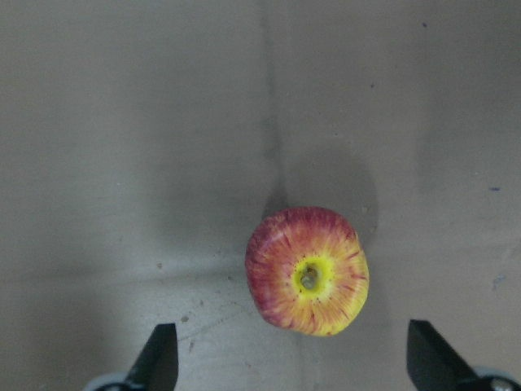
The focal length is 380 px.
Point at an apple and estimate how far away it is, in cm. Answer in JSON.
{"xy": [306, 264], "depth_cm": 18.8}
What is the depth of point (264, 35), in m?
0.234
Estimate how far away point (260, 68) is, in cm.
23.6
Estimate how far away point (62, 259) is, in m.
0.252
